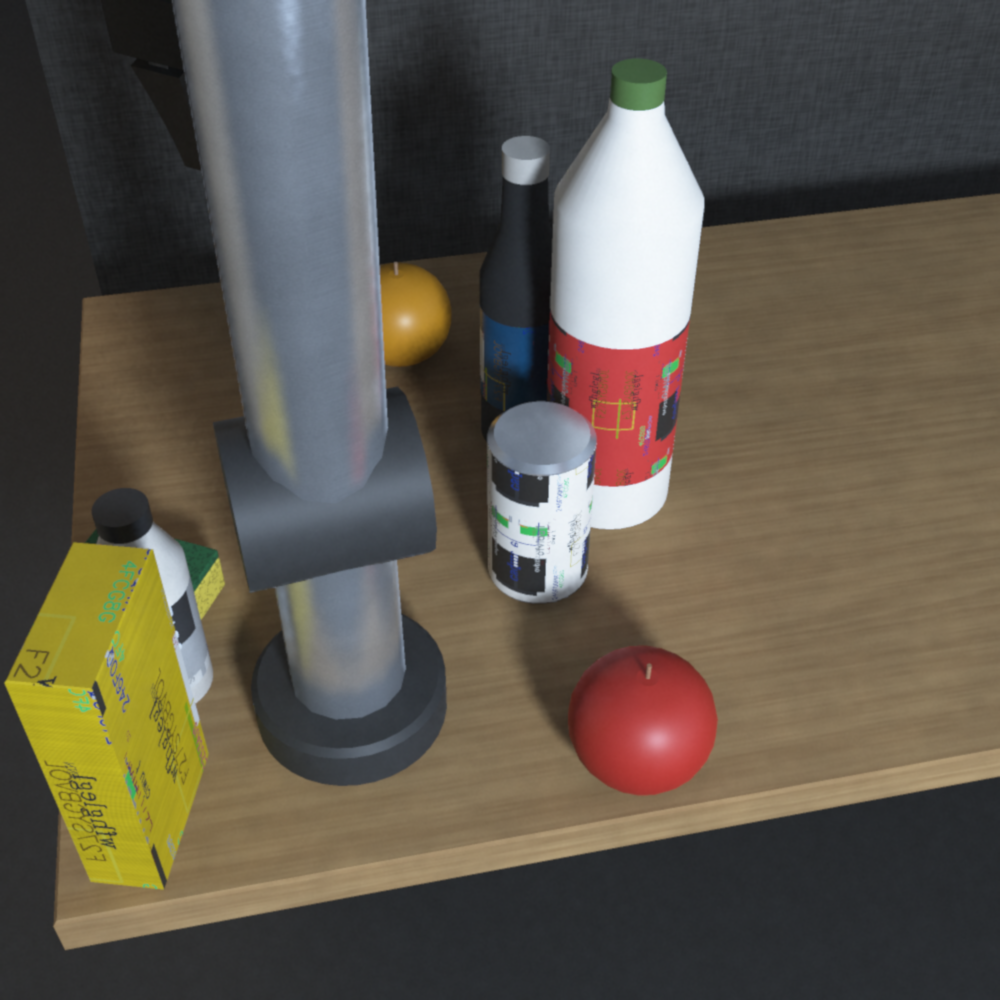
Q1. Which one is closer up, the box seen at <112, 713> or the can seen at <540, 500>?
A1. The box is nearer the lens.

Q2. How much distance lies between the surface at <395, 391> and the bottle seen at <625, 292>, point to point?
A2. Looks like 7.0 inches.

Q3. Is the gap between the camera and the bottle seen at <625, 292> smaller than 50 inches?
A3. Yes

Q4. What distance separates the surface at <646, 274> from the camera?
A4. Around 29.1 inches.

Q5. Please determine how far apart the box seen at <112, 713> and the surface at <386, 213> are.
A5. About 31.0 inches, straight-line.

Q6. How far is the surface at <541, 492> from where the picture was taken?
A6. Its depth is about 29.9 inches.

